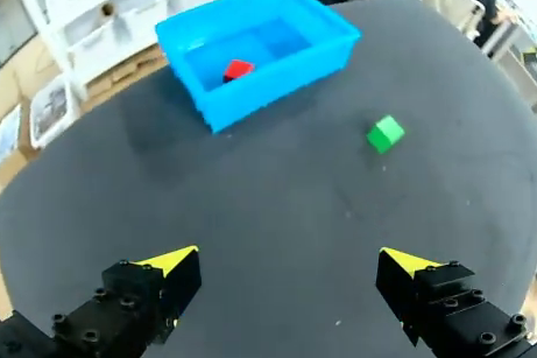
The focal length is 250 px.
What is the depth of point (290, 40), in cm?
36.2
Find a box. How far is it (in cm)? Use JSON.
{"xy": [256, 85], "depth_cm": 25.5}
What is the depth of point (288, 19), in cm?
37.4
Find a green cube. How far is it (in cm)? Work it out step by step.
Pixel: (383, 135)
Edge pixels: (374, 123), (395, 144)
Span in pixels = sqrt((395 - 374)^2 + (144 - 123)^2) = 30 px
True span ≈ 3.5 cm
Depth = focal length * true span / span in pixels = 250 * 3.5 / 30 = 29.2 cm
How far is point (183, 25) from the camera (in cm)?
27.9
